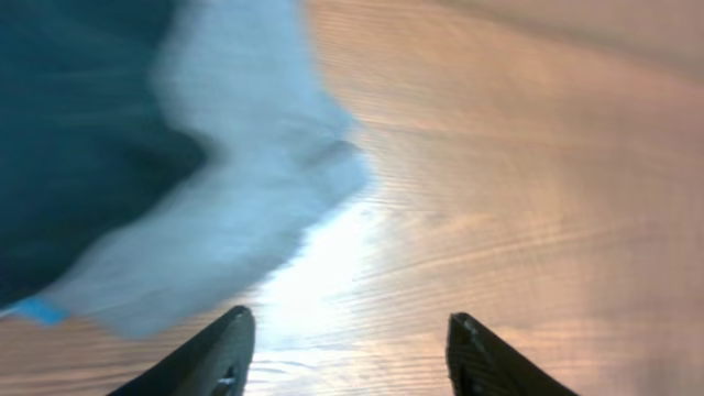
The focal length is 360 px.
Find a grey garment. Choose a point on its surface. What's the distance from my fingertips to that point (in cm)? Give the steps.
Where the fingertips would meet: at (349, 324), depth ≈ 9.5 cm
Grey garment: at (238, 83), depth ≈ 22.6 cm
Forward = object depth - fingertip depth = 22.6 - 9.5 = 13.1 cm
Right of the fingertips ≈ -7.2 cm
Down from the fingertips ≈ -10.7 cm
Straight-line distance = √(forward² + right² + down²) = √(13.1² + (-7.2)² + (-10.7)²) = 18.4 cm
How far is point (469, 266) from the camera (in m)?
0.37
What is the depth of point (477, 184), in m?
0.39
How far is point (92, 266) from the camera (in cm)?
19.0
